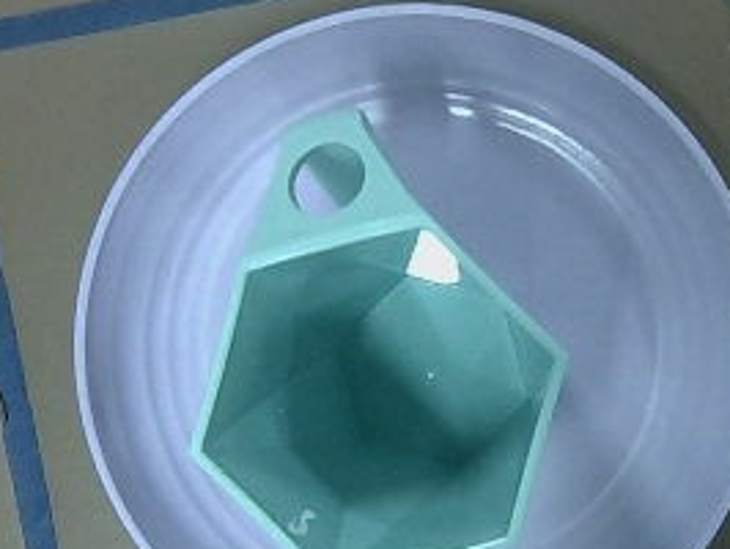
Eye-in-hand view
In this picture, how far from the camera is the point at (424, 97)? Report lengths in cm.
38 cm
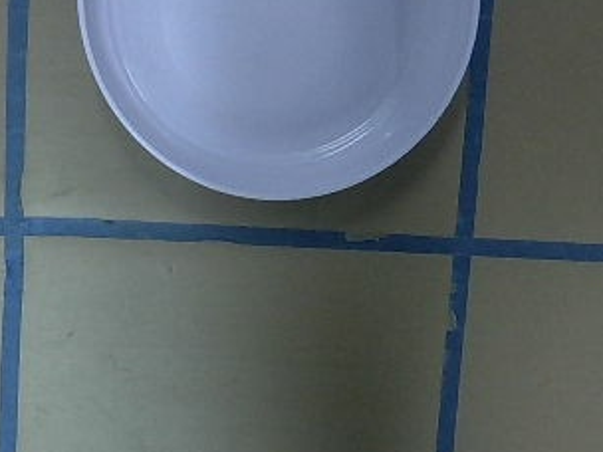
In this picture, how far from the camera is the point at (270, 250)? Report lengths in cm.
50 cm
